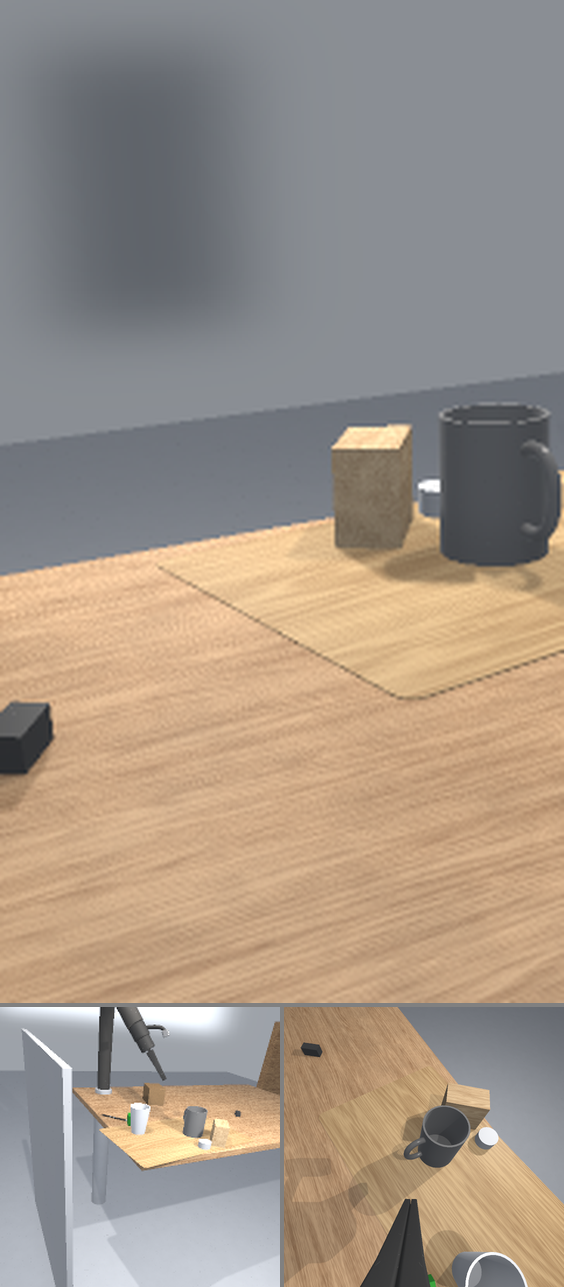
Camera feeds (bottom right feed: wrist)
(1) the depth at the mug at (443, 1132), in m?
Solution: ~0.366 metres.
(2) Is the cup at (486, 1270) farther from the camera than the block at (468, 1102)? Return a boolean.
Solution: False
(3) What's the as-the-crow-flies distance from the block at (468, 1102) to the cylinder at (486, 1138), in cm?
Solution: ~8.9 centimetres.
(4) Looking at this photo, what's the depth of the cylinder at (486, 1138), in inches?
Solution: ~14.5 inches.
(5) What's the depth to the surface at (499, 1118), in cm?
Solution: ~133.6 centimetres.
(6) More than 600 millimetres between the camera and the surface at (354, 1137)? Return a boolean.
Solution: False
